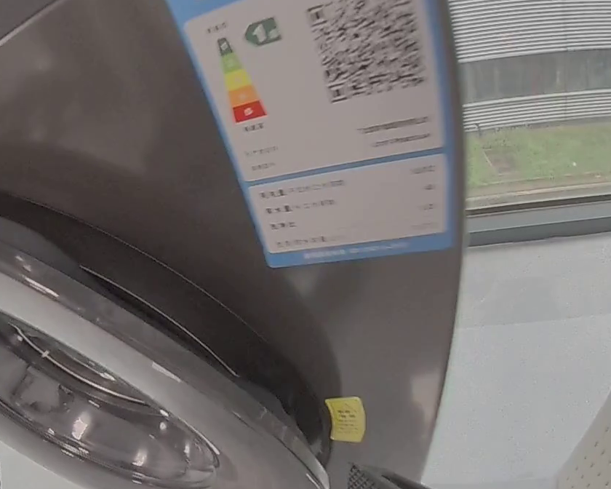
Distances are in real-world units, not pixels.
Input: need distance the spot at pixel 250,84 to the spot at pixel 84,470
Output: ~18.7 inches
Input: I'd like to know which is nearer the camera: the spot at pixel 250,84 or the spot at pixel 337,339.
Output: The spot at pixel 250,84
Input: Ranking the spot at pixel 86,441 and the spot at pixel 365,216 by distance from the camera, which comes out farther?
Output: The spot at pixel 86,441
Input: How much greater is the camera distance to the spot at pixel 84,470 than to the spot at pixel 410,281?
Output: ~8.2 inches
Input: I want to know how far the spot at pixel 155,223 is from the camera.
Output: ~5.4 inches
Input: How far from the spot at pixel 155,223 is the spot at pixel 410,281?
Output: ~3.9 inches
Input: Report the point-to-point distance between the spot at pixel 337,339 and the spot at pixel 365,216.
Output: ~2.6 inches
